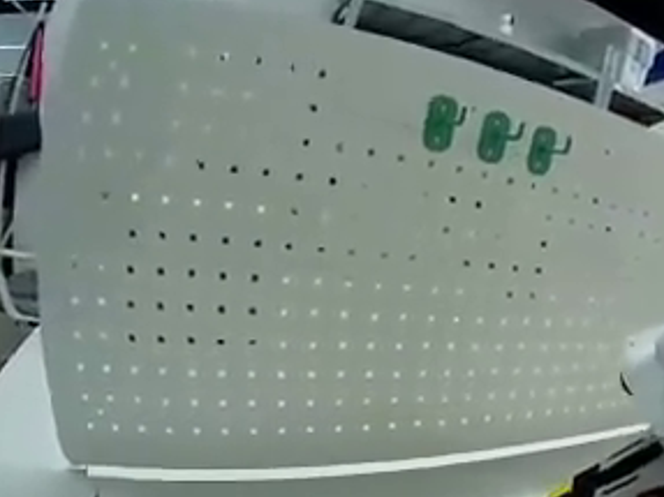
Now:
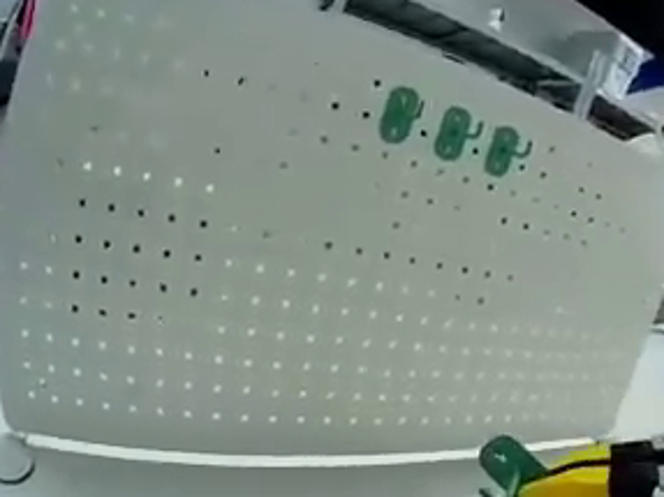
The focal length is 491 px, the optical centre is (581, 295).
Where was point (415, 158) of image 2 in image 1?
[459, 163]
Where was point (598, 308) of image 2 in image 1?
[644, 296]
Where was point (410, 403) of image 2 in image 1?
[472, 402]
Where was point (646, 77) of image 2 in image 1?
[662, 67]
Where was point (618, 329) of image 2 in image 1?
[662, 316]
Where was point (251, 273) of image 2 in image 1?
[307, 288]
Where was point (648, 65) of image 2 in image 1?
[663, 56]
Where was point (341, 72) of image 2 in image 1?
[380, 85]
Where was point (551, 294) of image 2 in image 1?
[599, 286]
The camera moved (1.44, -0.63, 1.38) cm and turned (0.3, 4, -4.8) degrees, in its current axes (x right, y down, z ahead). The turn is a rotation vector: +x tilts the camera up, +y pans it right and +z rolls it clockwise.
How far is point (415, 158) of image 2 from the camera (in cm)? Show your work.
Same point in image 1: (459, 163)
Lens distortion: too large to triangulate
Depth ~ 36.5 cm
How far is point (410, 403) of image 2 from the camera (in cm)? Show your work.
Same point in image 1: (472, 402)
Lens distortion: too large to triangulate
Depth ~ 43.7 cm
